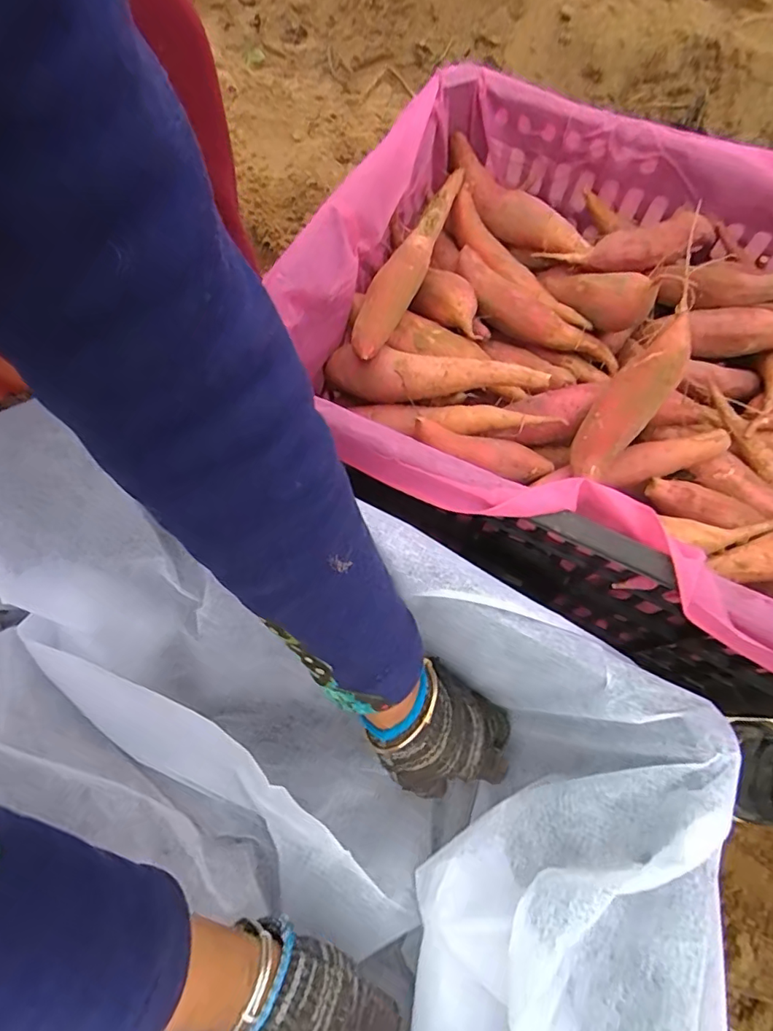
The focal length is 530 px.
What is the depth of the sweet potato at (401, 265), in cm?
42.8
